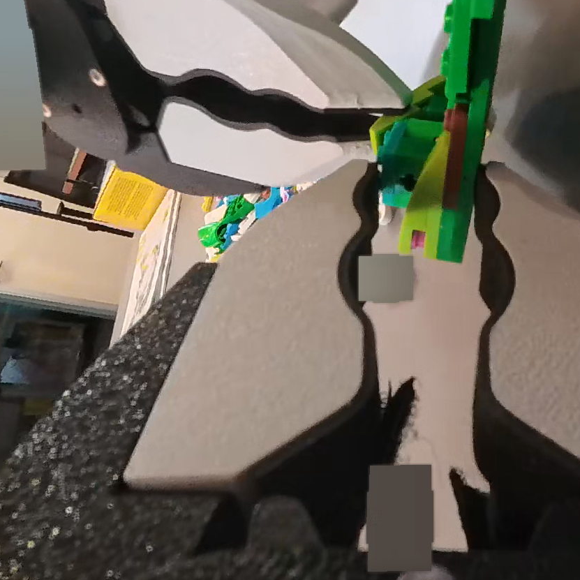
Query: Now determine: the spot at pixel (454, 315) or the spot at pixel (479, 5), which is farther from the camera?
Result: the spot at pixel (454, 315)
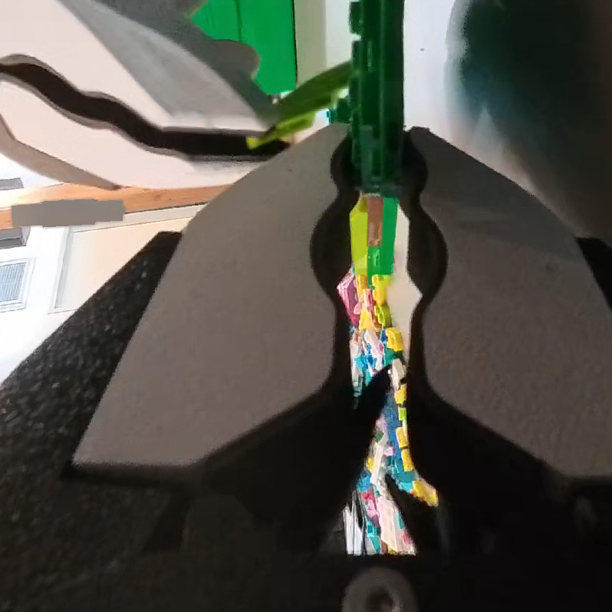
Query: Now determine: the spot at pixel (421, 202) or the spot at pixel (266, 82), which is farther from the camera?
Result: the spot at pixel (266, 82)
